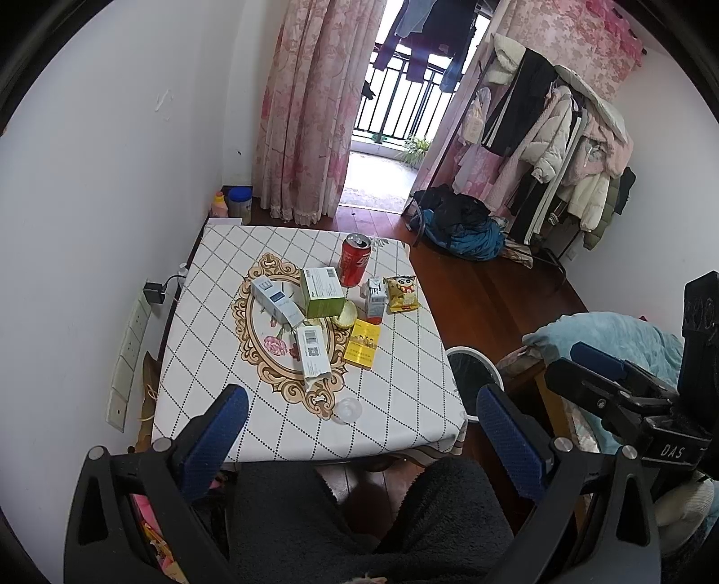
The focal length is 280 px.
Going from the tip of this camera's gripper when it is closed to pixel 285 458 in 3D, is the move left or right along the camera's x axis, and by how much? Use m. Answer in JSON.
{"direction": "left", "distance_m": 0.110}

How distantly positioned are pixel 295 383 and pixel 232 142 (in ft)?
4.517

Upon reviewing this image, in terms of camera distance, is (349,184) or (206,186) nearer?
(206,186)

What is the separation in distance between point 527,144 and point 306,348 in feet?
4.881

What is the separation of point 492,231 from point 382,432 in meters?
1.500

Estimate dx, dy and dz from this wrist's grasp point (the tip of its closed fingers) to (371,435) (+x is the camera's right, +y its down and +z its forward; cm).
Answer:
(1.6, 17.2, 27.1)

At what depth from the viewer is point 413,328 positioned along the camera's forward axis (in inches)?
22.76

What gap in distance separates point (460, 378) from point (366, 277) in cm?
50.4

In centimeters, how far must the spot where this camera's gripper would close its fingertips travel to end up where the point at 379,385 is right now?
35.3

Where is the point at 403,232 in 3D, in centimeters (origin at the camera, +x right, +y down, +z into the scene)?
(26.3, -44.8, 165.6)

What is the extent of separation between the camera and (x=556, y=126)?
936 millimetres

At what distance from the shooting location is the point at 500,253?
1.809 metres

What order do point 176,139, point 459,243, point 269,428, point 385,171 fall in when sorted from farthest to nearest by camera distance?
point 385,171
point 459,243
point 176,139
point 269,428

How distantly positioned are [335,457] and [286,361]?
7.10 inches

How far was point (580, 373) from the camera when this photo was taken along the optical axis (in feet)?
0.602

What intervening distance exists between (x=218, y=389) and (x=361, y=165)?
2.360 m

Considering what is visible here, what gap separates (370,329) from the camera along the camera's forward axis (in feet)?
1.765

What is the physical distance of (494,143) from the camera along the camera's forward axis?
114.9 centimetres

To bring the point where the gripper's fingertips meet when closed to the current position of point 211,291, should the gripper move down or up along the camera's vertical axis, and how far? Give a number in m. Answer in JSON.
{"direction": "up", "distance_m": 0.062}

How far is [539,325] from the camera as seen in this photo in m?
1.452

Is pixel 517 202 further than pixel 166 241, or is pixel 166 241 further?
pixel 517 202

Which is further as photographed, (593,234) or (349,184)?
(349,184)

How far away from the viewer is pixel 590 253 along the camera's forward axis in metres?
1.612

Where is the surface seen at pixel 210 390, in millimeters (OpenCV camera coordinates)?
(-238, 134, 374)

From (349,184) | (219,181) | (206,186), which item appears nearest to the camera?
(206,186)

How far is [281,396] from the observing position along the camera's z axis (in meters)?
0.406

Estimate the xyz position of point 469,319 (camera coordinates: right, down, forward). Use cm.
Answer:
(53.8, 7.0, 130.2)
